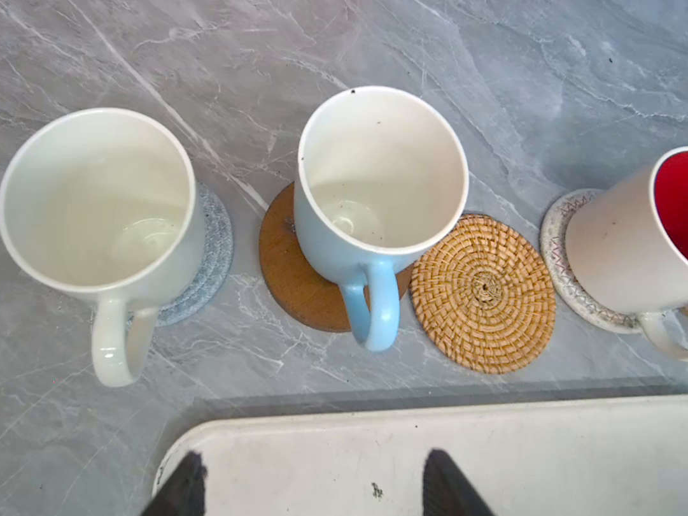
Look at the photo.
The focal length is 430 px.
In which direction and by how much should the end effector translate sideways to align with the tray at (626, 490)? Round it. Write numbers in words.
Twenty centimetres to the right.
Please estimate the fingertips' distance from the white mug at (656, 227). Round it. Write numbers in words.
Twenty-five centimetres.
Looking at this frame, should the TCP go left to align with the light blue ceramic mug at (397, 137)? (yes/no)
No.
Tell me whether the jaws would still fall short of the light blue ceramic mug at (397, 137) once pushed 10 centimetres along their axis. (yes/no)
Yes.
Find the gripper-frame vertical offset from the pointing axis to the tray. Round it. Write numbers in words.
Seventeen centimetres down.
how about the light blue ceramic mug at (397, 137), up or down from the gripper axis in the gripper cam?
Up.
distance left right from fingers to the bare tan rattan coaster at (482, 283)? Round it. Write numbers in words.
Twelve centimetres to the right.
